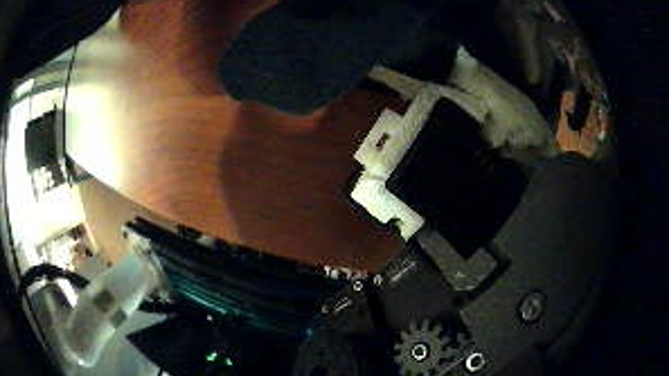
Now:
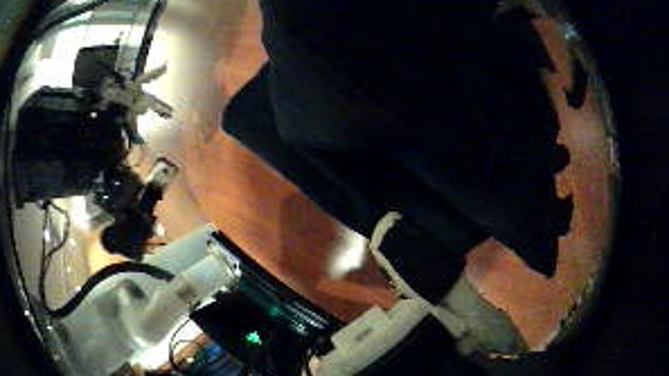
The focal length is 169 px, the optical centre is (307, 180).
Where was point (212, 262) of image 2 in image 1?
[130, 257]
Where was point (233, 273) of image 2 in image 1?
[155, 267]
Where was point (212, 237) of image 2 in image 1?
[125, 226]
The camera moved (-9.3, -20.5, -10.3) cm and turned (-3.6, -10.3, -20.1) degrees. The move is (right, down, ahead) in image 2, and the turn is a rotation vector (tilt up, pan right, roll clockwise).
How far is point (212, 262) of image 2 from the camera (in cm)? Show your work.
Match in image 1: (130, 257)
Lens distortion: too large to triangulate
Depth ≈ 39.3 cm
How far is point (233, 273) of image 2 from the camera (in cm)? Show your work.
Match in image 1: (155, 267)
Lens distortion: too large to triangulate
Depth ≈ 40.1 cm
